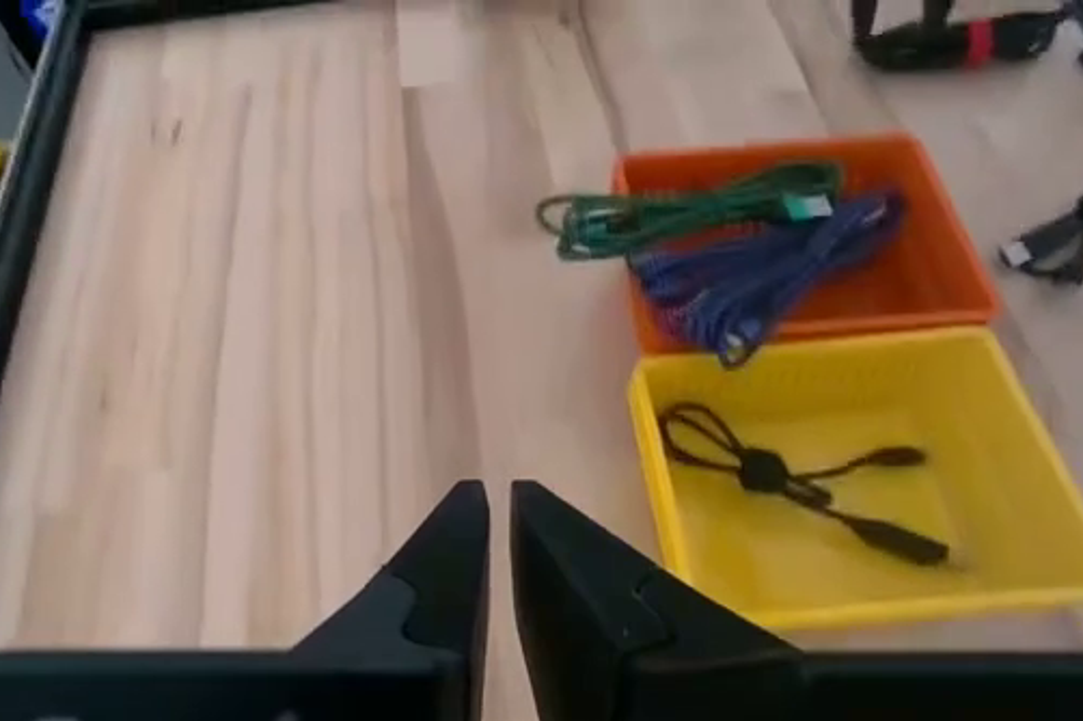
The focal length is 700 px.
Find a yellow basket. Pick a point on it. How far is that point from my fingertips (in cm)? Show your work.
Where the fingertips would meet: at (504, 517), depth ≈ 11.0 cm
Yellow basket: at (829, 398), depth ≈ 32.5 cm
Ahead = object depth - fingertip depth = 32.5 - 11.0 = 21.5 cm
Right of the fingertips ≈ 17.3 cm
Down from the fingertips ≈ -1.7 cm
Straight-line distance = √(ahead² + right² + down²) = √(21.5² + 17.3² + (-1.7)²) = 27.6 cm
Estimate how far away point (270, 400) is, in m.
0.39
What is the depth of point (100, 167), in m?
0.49
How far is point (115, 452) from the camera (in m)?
0.38
